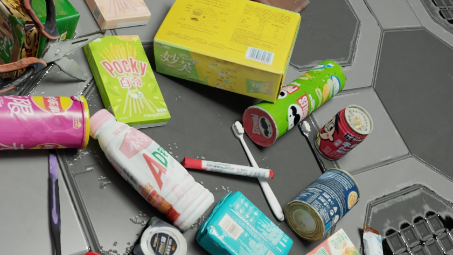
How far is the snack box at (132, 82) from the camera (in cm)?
74.9
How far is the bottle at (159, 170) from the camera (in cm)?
67.7
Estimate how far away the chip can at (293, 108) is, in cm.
87.8
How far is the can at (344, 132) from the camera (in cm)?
87.8
